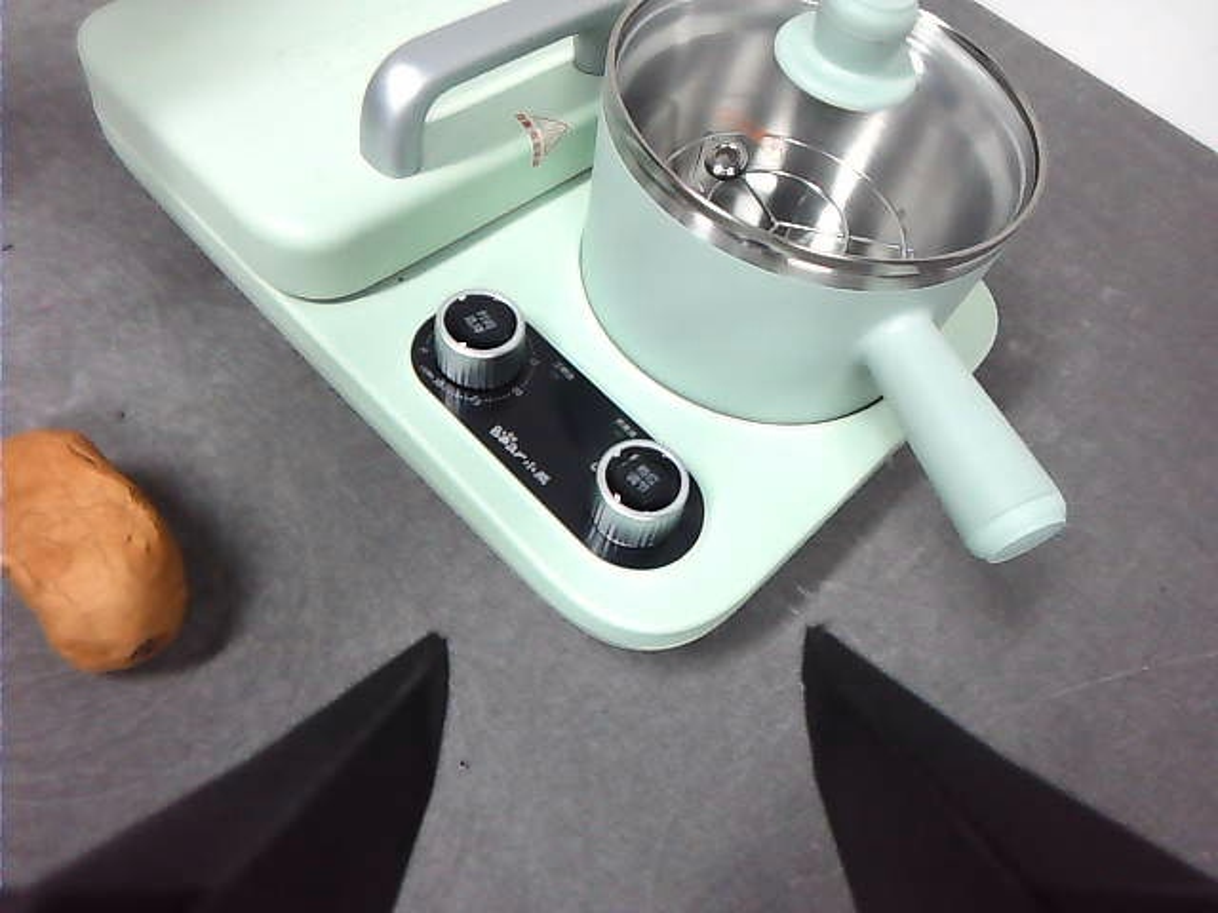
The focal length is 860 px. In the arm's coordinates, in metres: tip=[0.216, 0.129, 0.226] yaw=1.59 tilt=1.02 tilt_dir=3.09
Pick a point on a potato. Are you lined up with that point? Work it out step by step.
Potato: pixel (90, 550)
Spot straight below the gripper: (539, 908)
Error right in the image ~ -0.155 m
Error up in the image ~ 0.090 m
Image right, in the arm's axes = (cos(yaw), sin(yaw)) = (cos(1.59), sin(1.59)) = (-0.019, 1.000)
Image up, in the arm's axes = (-sin(yaw), cos(yaw)) = (-1.000, -0.019)
Move = error right * image right + error up * image up = -0.155 * (-0.019, 1.000) + 0.090 * (-1.000, -0.019) = (-0.087, -0.157) m
New position = tip + move = (0.216, 0.129) + (-0.087, -0.157) = (0.129, -0.028) m
Length of the move = sqrt((-0.087)**2 + (-0.157)**2) = 0.179 m
Lined up (within 0.02 m)? 0.179 >= 0.02, so no
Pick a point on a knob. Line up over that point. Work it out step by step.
Knob: pixel (480, 324)
Spot straight below the gripper: (539, 908)
Error right in the image ~ -0.041 m
Error up in the image ~ 0.177 m
Image right, in the arm's axes = (cos(yaw), sin(yaw)) = (cos(1.59), sin(1.59)) = (-0.019, 1.000)
Image up, in the arm's axes = (-sin(yaw), cos(yaw)) = (-1.000, -0.019)
Move = error right * image right + error up * image up = -0.041 * (-0.019, 1.000) + 0.177 * (-1.000, -0.019) = (-0.176, -0.044) m
New position = tip + move = (0.216, 0.129) + (-0.176, -0.044) = (0.040, 0.085) m
Length of the move = sqrt((-0.176)**2 + (-0.044)**2) = 0.181 m
Lined up before the move (within 0.02 m)? 0.181 >= 0.02, so no
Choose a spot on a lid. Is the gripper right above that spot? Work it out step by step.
Lid: pixel (903, 191)
Spot straight below the gripper: (539, 908)
Error right in the image ~ 0.126 m
Error up in the image ~ 0.255 m
Image right, in the arm's axes = (cos(yaw), sin(yaw)) = (cos(1.59), sin(1.59)) = (-0.019, 1.000)
Image up, in the arm's axes = (-sin(yaw), cos(yaw)) = (-1.000, -0.019)
Move = error right * image right + error up * image up = 0.126 * (-0.019, 1.000) + 0.255 * (-1.000, -0.019) = (-0.257, 0.121) m
New position = tip + move = (0.216, 0.129) + (-0.257, 0.121) = (-0.041, 0.250) m
Length of the move = sqrt((-0.257)**2 + 0.121**2) = 0.284 m
Lined up (within 0.02 m)? 0.284 >= 0.02, so no
